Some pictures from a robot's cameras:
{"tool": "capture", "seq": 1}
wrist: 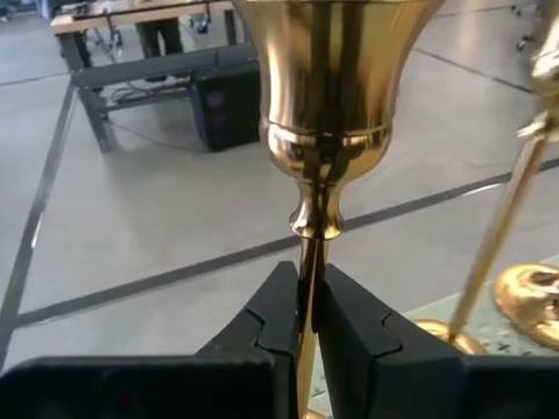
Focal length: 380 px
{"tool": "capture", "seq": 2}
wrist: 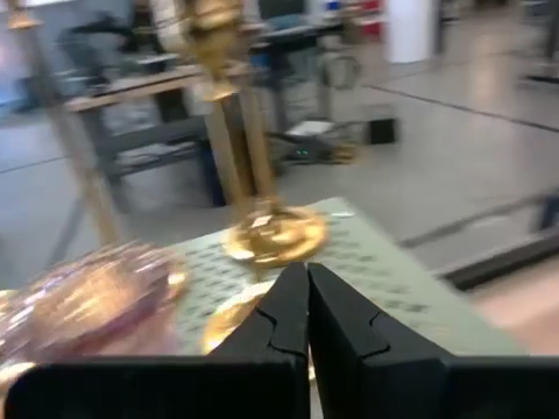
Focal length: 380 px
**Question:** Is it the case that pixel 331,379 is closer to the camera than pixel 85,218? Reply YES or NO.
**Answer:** YES

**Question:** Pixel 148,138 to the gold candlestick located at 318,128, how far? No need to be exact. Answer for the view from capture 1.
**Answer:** 2.8 m

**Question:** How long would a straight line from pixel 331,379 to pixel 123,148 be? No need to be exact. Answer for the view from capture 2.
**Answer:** 2.8 m

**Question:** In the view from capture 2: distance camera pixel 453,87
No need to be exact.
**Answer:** 4.2 m

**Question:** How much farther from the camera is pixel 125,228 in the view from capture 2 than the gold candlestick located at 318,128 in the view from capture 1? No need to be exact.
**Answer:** 2.4 m

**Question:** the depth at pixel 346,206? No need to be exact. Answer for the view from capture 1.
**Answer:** 2.0 m

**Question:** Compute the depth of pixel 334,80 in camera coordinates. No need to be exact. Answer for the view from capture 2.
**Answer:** 3.3 m

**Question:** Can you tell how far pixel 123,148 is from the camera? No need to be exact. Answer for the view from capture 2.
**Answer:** 2.6 m

